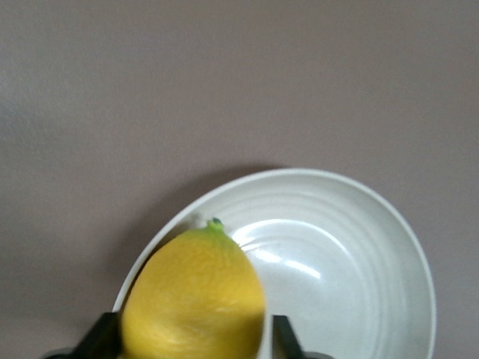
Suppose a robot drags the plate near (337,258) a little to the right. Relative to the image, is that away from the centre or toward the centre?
Away from the centre
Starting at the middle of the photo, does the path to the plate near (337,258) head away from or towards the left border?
Away from
